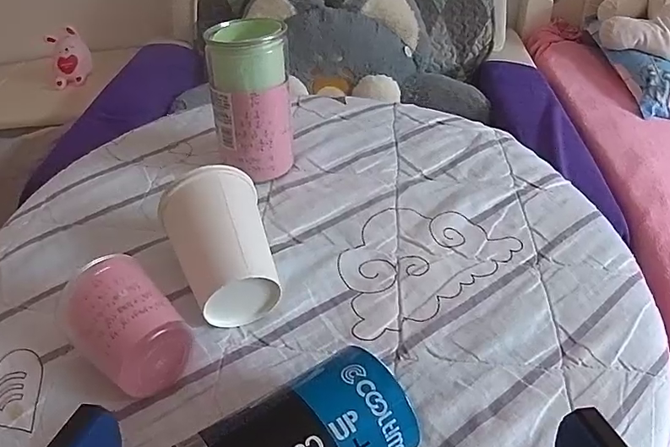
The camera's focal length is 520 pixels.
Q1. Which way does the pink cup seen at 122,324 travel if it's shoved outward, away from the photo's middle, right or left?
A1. left

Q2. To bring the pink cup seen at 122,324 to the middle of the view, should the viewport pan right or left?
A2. left

